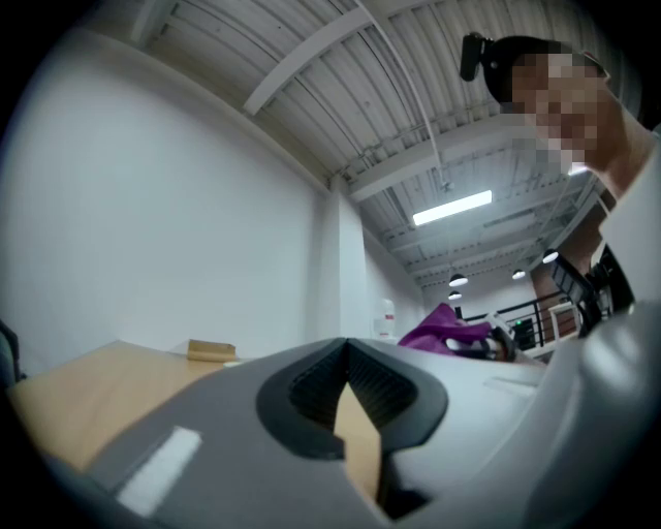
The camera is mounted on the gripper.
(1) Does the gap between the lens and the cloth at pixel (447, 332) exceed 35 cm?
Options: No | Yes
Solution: No
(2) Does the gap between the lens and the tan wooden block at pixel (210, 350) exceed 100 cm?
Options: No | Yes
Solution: No
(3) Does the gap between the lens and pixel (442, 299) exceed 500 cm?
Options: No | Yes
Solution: No
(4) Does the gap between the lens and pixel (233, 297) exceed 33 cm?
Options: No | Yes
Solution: Yes
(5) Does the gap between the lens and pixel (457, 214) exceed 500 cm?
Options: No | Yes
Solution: No
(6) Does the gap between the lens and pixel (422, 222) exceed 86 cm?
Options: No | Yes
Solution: Yes
